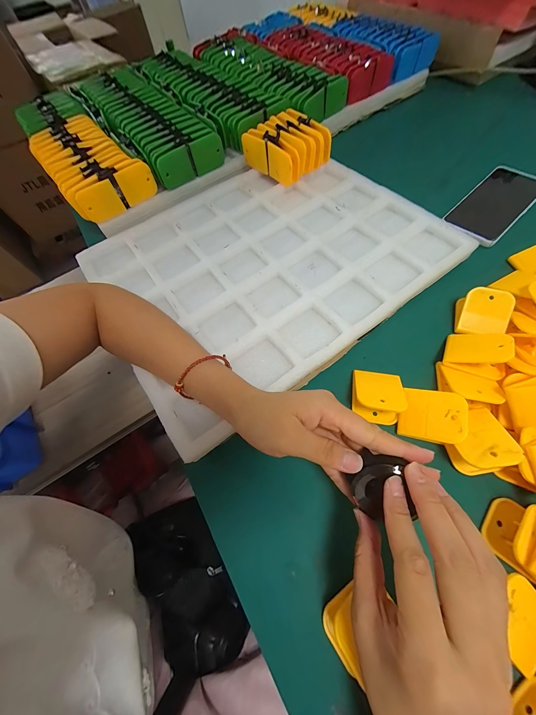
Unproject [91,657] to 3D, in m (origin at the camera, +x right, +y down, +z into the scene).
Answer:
(-0.131, 0.223, 0.189)

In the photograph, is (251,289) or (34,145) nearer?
(251,289)

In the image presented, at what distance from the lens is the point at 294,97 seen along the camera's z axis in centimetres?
45.0

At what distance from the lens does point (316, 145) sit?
0.381 metres

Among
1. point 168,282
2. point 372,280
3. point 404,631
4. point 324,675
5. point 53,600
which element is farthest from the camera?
point 168,282

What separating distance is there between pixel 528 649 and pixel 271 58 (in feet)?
2.961

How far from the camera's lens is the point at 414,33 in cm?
50.9

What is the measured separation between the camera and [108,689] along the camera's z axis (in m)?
0.190

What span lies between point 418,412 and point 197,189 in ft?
1.532

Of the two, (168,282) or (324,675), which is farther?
(168,282)

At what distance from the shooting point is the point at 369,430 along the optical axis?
0.172 meters

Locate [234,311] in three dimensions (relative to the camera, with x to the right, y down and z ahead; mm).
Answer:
(-41, -56, 312)

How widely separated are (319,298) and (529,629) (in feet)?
1.045

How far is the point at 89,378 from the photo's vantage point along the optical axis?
1.409 ft

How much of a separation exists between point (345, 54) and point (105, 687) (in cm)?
93.5

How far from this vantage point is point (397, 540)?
0.471 feet

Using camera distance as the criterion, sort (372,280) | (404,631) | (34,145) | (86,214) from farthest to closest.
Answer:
(34,145) > (86,214) > (372,280) > (404,631)

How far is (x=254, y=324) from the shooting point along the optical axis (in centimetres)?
29.7

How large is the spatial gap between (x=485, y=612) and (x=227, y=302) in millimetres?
312

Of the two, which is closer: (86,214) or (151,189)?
(86,214)

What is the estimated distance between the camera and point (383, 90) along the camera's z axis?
52.3cm

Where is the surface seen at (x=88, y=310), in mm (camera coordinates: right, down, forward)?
(-168, -44, 239)

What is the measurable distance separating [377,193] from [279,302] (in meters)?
0.239
